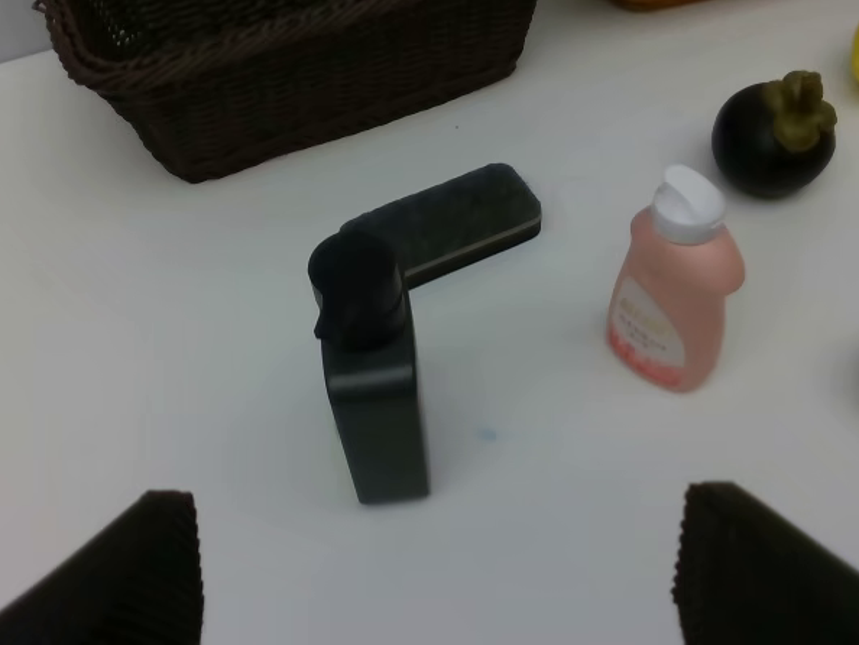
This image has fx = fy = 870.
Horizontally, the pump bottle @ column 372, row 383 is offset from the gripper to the left.
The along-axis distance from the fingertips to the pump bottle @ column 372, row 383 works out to 14 cm.
